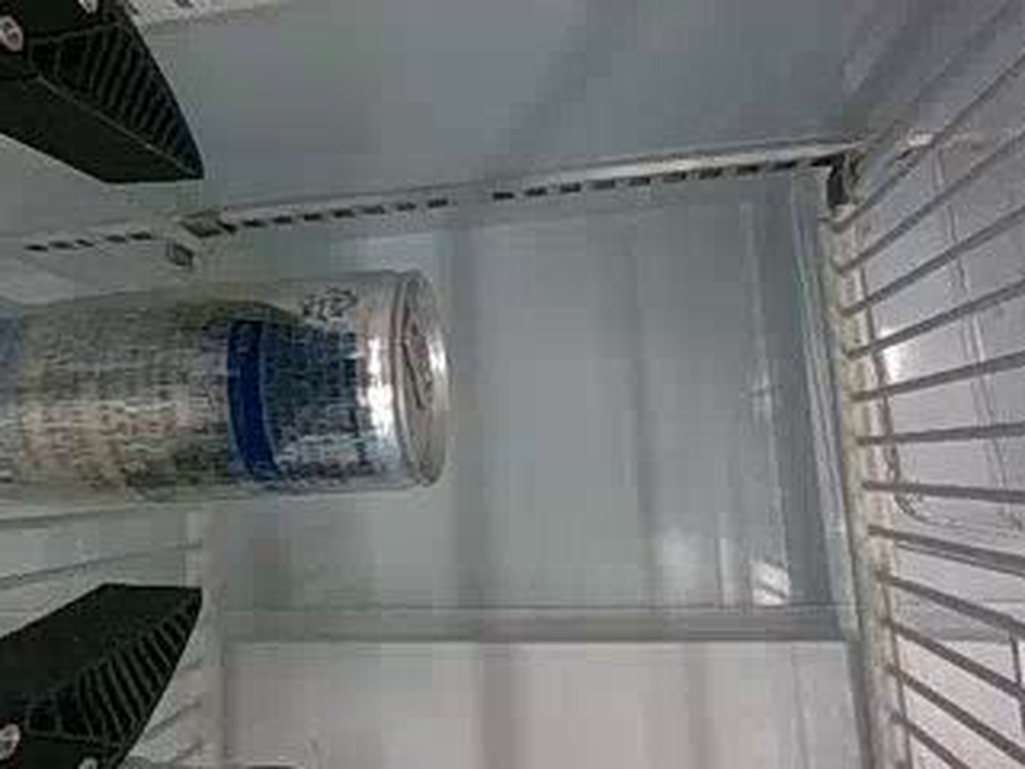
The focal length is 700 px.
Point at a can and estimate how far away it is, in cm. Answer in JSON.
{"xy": [168, 392], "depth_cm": 15.3}
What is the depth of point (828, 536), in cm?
28.7
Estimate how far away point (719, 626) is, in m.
0.293
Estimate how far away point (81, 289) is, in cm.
25.4
